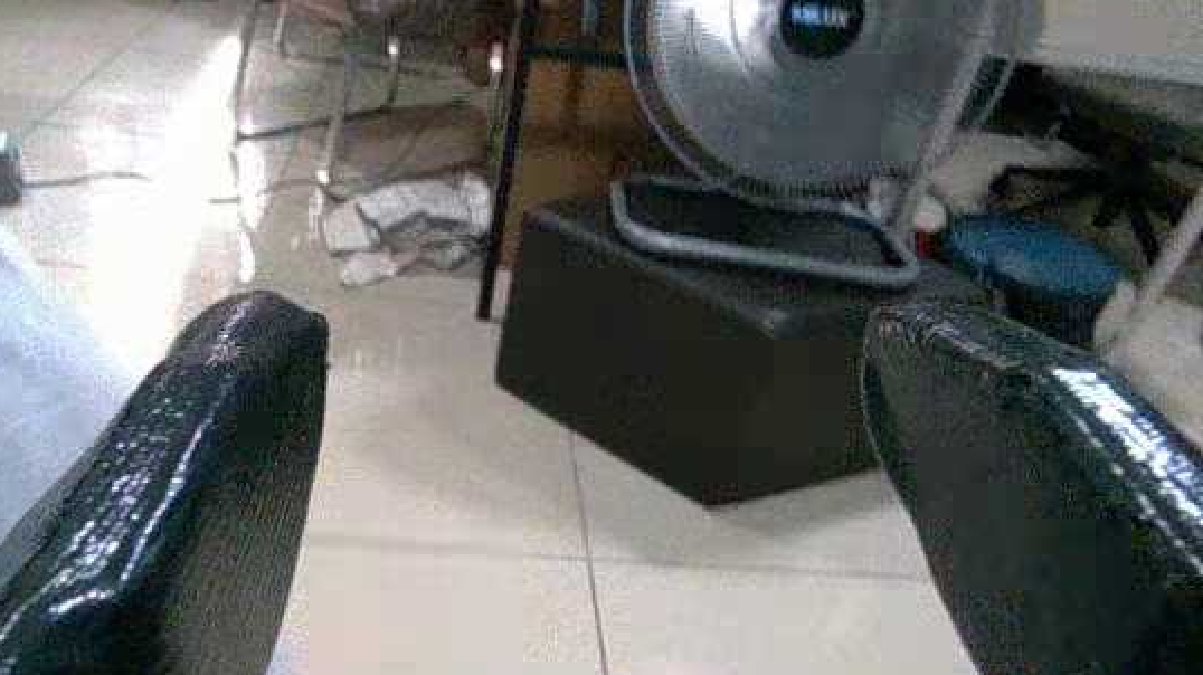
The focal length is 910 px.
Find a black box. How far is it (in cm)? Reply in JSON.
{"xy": [754, 356], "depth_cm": 103.5}
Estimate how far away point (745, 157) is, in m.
1.087
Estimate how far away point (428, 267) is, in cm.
155.0
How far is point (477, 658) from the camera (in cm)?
94.0
